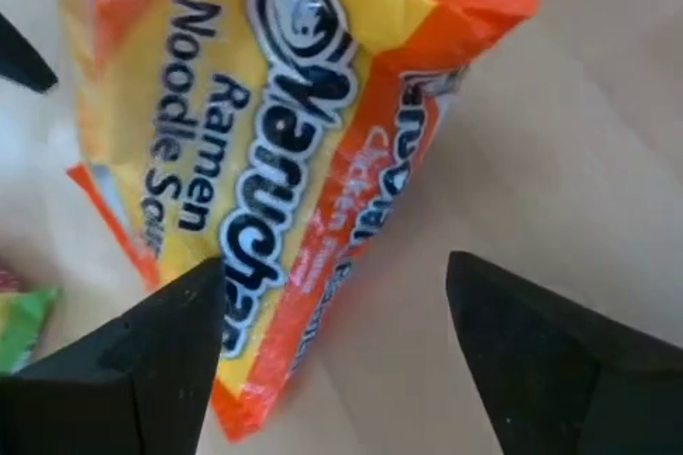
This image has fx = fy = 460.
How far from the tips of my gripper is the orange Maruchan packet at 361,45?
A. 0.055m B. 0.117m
A. 0.055m
